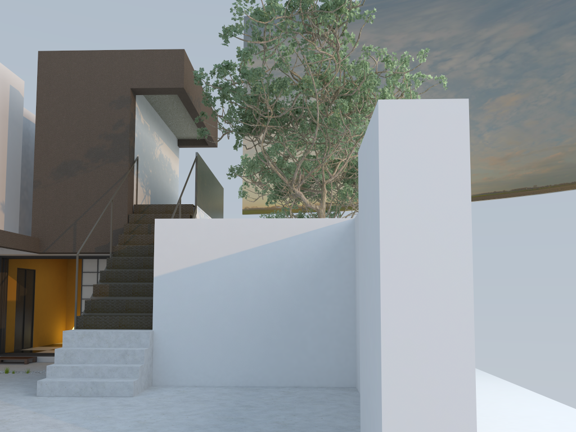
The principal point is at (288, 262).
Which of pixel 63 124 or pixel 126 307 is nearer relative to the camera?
pixel 126 307

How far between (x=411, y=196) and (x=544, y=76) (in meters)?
17.8

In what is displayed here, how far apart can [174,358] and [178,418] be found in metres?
1.86

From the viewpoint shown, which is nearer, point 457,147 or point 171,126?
point 457,147

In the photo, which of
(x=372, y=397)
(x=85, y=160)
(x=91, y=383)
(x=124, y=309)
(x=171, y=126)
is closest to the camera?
(x=372, y=397)

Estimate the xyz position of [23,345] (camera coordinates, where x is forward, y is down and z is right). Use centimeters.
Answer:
(1049, 174, -559)

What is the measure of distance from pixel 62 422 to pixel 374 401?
3.26 metres

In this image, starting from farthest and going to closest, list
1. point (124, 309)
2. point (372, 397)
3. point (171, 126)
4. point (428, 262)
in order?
point (171, 126)
point (124, 309)
point (372, 397)
point (428, 262)

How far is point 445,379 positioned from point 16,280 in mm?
9991

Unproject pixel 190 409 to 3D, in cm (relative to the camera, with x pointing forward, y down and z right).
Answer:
(523, 154, -103)

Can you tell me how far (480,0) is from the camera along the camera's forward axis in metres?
18.7

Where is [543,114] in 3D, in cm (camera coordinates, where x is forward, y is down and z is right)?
(1716, -513, 883)

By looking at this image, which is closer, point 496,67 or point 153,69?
point 153,69

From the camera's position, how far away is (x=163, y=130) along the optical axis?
11350 millimetres

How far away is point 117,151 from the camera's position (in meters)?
9.05

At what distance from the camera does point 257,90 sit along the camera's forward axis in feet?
25.0

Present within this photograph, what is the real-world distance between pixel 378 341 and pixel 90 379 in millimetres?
4518

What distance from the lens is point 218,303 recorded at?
667cm

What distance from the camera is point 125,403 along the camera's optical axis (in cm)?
553

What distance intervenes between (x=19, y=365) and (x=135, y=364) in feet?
13.3

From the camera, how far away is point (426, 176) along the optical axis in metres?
2.65

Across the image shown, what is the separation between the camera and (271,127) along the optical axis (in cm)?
854

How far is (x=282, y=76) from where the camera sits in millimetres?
21520
